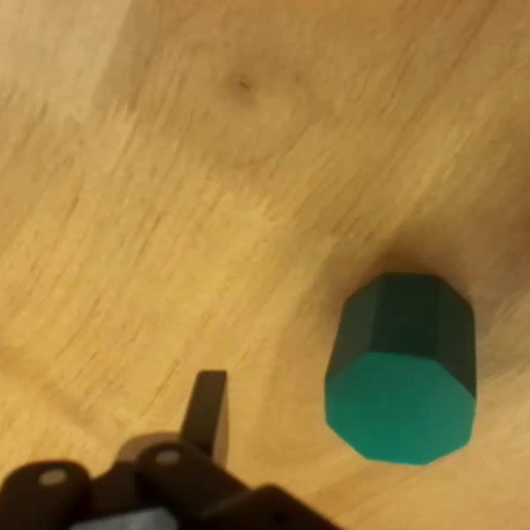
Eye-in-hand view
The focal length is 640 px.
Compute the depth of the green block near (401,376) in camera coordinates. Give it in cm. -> 15.3 cm
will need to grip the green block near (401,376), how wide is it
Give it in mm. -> 36 mm
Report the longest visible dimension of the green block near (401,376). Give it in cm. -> 5.1 cm
